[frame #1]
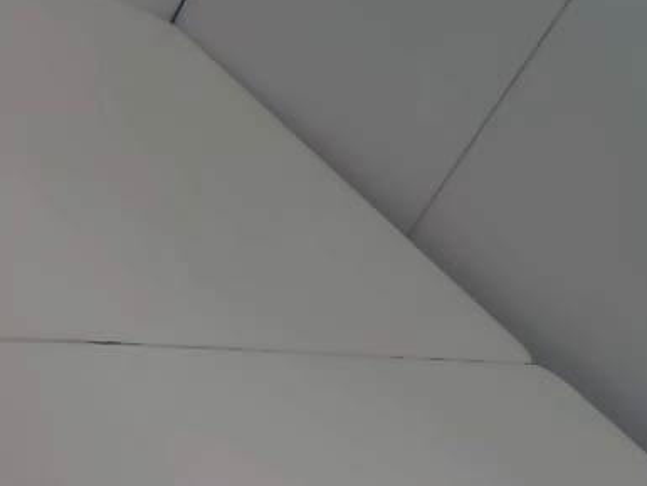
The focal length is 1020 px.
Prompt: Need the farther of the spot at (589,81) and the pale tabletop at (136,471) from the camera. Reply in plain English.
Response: I think the spot at (589,81).

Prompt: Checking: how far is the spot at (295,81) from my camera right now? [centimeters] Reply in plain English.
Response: That's 108.2 cm.

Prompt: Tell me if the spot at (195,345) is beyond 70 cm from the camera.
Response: No.

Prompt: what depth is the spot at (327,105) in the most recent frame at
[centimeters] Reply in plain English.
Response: Around 105.7 cm.

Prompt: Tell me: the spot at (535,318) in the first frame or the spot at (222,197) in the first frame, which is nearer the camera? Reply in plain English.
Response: The spot at (222,197) in the first frame is closer.

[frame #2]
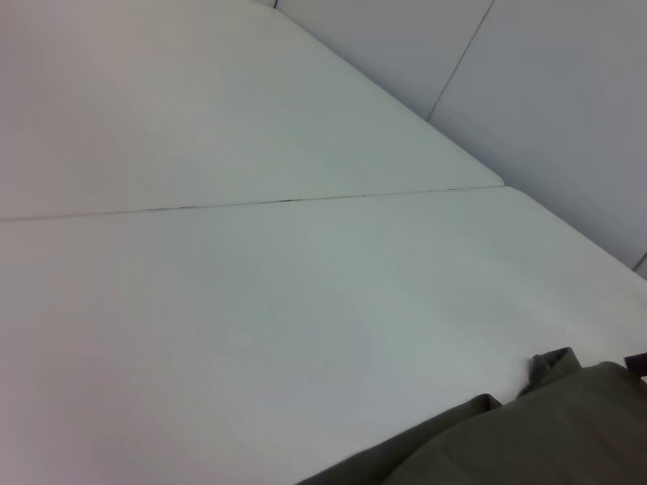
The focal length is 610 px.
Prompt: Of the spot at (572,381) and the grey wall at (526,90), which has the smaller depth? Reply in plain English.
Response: It looks like the spot at (572,381) is nearer.

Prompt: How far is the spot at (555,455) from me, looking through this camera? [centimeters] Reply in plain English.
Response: Somewhere near 38.7 cm.

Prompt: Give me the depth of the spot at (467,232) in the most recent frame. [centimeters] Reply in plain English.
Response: 68.3 cm from the camera.

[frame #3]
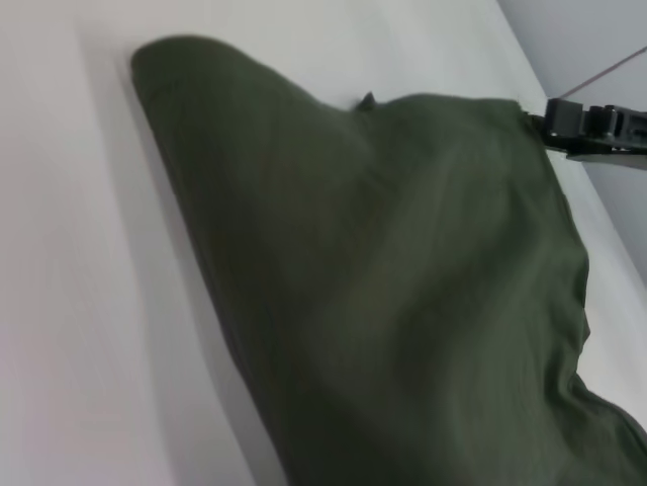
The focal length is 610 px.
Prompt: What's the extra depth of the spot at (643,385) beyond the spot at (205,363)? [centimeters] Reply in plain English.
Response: I'd say 37.1 cm.

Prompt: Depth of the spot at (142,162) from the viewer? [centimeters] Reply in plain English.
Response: The spot at (142,162) sits about 21.2 cm away.

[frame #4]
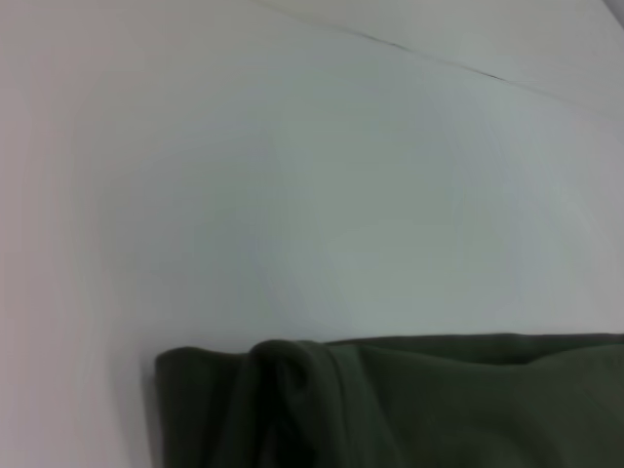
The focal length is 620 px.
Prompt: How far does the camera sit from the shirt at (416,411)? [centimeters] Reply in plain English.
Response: Somewhere near 24.1 cm.

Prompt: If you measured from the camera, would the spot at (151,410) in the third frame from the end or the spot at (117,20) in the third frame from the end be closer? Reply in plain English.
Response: the spot at (151,410) in the third frame from the end

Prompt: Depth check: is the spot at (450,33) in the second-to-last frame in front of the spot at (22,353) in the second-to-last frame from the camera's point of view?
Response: No.

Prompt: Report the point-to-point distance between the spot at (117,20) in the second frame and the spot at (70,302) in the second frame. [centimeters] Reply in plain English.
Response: Close to 52.7 cm.

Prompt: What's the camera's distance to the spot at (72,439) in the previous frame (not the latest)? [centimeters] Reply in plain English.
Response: It's roughly 15.5 cm from the lens.

